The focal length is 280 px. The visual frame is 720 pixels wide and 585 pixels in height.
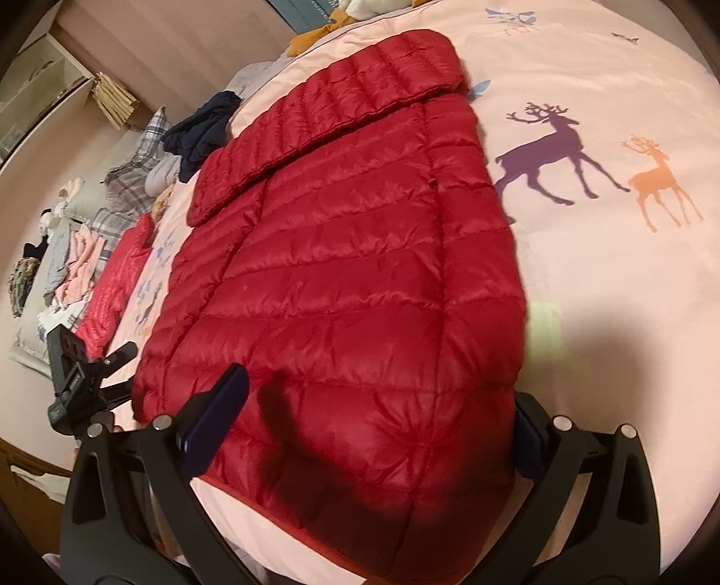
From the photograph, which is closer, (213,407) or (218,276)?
(213,407)

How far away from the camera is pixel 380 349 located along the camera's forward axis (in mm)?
104

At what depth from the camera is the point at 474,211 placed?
127 millimetres

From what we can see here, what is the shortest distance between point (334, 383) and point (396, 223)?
88 mm

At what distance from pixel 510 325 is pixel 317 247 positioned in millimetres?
113

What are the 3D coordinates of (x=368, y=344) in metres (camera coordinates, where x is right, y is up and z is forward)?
(0.003, -0.023, 0.108)

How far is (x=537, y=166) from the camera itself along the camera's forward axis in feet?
0.431

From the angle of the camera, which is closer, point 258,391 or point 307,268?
point 258,391

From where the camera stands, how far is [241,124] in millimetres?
655

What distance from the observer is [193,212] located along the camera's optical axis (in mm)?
334

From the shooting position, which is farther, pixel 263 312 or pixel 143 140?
pixel 143 140

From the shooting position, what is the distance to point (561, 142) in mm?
126

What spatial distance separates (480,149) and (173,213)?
2.662 ft

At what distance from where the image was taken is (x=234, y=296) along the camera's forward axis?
0.552 feet

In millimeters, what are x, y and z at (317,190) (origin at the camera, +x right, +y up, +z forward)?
(-32, 72, 198)

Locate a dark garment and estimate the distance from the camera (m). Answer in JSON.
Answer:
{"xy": [203, 130], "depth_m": 0.635}

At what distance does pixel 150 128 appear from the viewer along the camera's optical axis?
94.1 centimetres

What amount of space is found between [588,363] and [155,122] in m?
1.703
